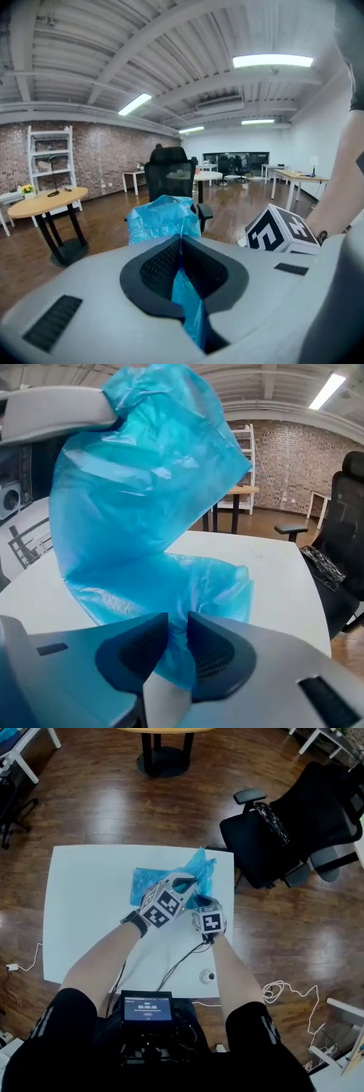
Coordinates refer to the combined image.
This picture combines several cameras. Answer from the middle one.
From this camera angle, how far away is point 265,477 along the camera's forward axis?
243.3 cm

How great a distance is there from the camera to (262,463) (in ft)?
7.580

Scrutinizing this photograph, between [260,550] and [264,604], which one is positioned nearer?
[264,604]

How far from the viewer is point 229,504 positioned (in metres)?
2.892

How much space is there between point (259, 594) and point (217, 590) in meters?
0.052

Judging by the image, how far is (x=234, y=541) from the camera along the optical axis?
0.714ft

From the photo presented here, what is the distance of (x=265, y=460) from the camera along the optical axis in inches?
87.04

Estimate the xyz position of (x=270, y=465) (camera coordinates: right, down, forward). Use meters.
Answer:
(2.210, -2.032, 2.223)

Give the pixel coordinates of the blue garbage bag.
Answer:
(148,491)

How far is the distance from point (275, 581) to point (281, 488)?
3.651m

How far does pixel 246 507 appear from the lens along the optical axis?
8.642 feet

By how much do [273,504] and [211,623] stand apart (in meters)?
3.753

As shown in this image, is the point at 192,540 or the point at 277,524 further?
the point at 277,524

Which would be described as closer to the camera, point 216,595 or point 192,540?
point 216,595

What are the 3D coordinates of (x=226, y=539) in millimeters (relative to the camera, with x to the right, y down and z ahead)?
(88, -13, 227)

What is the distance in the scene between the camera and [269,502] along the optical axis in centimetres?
269.0

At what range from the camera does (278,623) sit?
8.4 cm

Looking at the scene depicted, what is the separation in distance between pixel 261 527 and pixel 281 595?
2.362 meters
